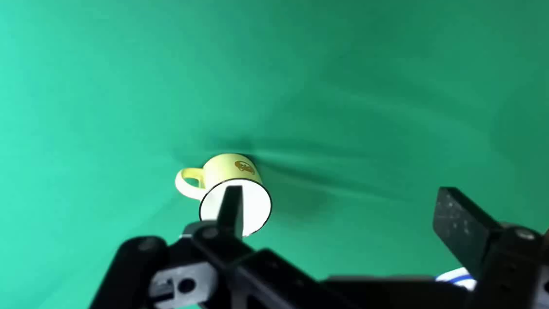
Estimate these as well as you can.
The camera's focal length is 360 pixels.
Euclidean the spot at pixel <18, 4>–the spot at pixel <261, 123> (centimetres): 30.2
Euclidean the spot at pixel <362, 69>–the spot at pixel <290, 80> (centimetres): 10.5
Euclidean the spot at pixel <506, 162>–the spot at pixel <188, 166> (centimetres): 57.4
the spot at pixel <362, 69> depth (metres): 0.504
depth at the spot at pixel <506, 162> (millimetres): 664
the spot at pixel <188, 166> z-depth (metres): 0.510
